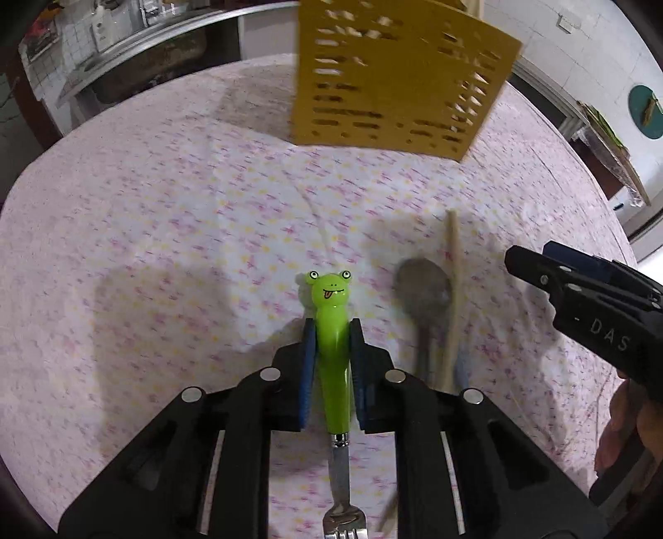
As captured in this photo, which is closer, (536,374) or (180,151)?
(536,374)

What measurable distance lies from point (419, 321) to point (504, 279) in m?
0.08

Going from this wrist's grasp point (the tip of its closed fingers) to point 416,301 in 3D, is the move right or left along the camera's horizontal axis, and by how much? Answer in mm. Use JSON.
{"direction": "right", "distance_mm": 49}

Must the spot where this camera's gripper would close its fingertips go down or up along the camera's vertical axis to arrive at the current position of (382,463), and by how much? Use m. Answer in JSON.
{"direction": "down", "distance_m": 0.069}

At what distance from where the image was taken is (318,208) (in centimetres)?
15.8

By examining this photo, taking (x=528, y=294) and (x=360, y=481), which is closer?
(x=360, y=481)

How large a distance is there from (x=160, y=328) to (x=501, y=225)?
0.25 metres

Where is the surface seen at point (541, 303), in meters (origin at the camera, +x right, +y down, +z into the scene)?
(0.165, 0.031, 0.149)

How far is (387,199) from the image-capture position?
0.551 feet

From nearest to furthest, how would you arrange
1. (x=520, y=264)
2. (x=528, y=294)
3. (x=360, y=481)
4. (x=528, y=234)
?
(x=360, y=481)
(x=520, y=264)
(x=528, y=294)
(x=528, y=234)

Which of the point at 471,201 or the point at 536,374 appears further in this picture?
the point at 471,201

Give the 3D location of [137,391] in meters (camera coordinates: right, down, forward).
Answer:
(-0.109, 0.071, 0.100)

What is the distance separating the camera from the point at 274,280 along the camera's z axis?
0.14 m

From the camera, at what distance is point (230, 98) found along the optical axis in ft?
0.67

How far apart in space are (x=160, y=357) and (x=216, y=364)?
34mm

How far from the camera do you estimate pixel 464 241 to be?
0.531ft

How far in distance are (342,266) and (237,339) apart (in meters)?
0.07

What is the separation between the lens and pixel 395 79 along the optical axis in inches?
5.22

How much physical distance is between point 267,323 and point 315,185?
0.10m

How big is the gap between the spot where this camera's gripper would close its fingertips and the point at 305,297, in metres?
0.02

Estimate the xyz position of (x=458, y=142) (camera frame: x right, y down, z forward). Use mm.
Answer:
(108, -103, 180)

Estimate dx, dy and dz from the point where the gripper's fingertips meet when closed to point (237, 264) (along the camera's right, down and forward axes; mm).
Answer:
(-53, -35, 7)

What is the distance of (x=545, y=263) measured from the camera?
0.10 metres

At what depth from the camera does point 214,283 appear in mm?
132

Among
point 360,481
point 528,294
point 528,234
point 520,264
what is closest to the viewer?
point 360,481

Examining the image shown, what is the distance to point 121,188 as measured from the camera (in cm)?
15.0

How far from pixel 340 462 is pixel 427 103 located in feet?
0.75
